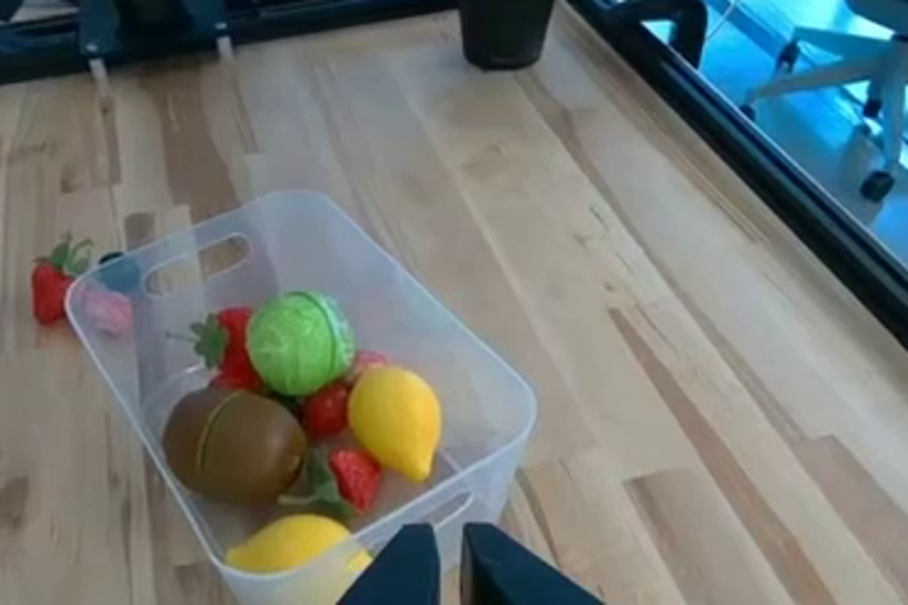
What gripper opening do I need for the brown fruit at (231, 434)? 66mm
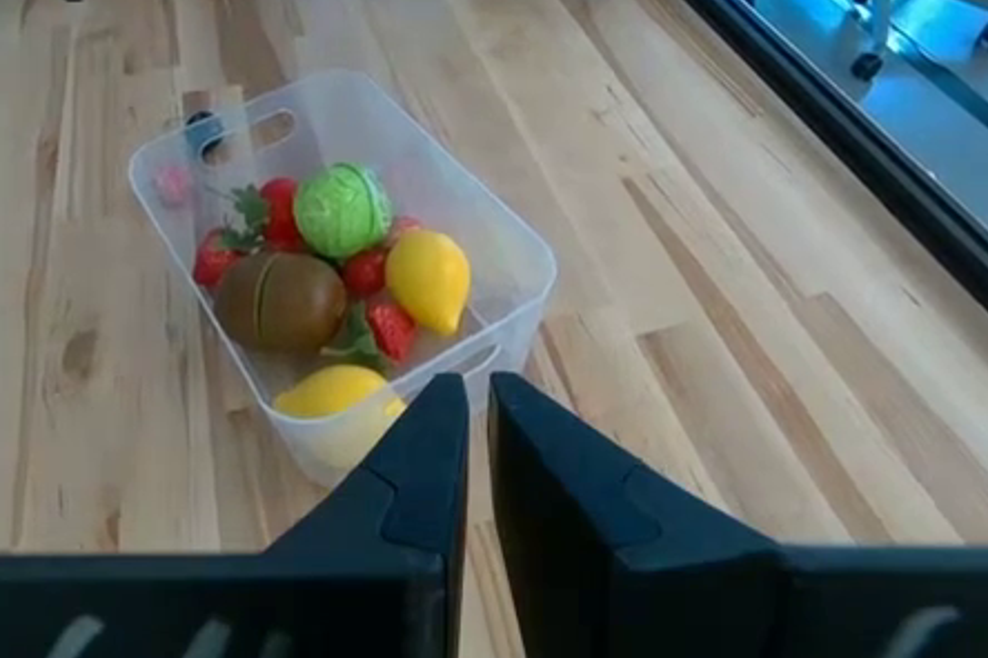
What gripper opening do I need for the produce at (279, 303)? 64mm
